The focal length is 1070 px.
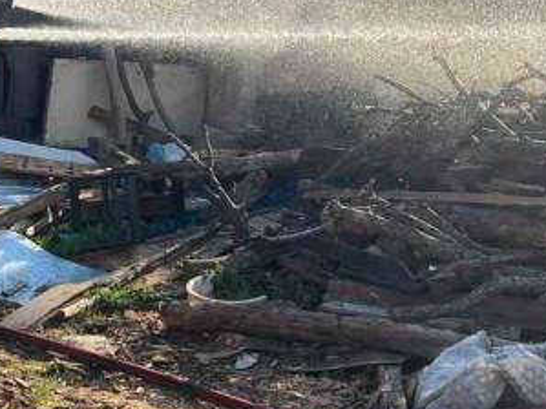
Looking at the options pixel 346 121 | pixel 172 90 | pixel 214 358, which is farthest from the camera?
pixel 172 90

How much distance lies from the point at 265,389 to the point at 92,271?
77.4 inches

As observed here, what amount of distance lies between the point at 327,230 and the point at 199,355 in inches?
58.5

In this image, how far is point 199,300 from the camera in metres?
5.95

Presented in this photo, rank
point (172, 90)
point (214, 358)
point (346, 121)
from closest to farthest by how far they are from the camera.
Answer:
point (214, 358)
point (346, 121)
point (172, 90)

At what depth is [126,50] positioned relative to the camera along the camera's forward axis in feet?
33.5

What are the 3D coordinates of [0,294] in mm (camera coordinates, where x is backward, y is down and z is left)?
(-6336, 546, 1640)

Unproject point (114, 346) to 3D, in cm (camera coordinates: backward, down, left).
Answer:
(-579, 77, 87)

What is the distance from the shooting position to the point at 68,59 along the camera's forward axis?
10179 millimetres

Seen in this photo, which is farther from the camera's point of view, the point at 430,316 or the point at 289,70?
the point at 289,70

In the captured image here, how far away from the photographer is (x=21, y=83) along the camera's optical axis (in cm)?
1074

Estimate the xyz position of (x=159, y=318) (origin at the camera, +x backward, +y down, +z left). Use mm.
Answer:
(-6153, 659, 657)

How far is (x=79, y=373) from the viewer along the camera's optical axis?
535 cm

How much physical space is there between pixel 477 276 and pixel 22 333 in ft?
8.51

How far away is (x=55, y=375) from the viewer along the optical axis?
209 inches

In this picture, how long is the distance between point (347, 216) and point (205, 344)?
135 cm

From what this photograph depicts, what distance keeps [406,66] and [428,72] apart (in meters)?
0.22

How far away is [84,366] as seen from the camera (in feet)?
17.8

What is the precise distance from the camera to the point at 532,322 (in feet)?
19.7

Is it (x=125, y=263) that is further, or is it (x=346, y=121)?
(x=346, y=121)

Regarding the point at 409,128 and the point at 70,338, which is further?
the point at 409,128

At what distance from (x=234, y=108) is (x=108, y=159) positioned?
89.2 inches

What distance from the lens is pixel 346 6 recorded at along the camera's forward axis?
11.5m
